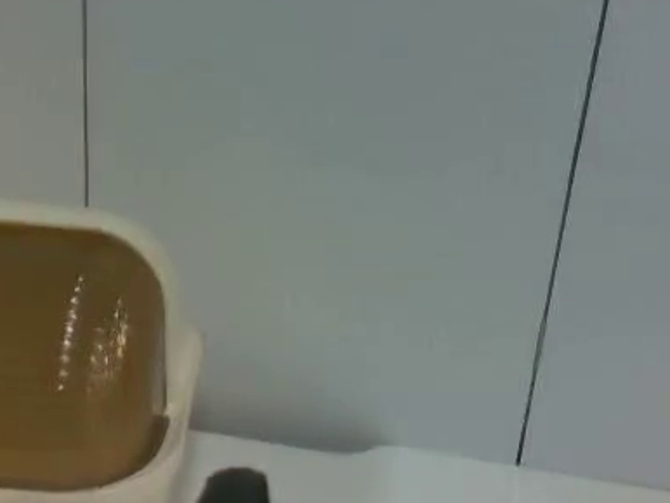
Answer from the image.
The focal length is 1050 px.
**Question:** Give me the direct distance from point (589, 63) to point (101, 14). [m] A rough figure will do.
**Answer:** Around 0.36 m.

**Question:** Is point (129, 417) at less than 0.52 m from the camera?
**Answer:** No.

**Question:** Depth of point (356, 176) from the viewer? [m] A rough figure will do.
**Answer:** Around 0.82 m.

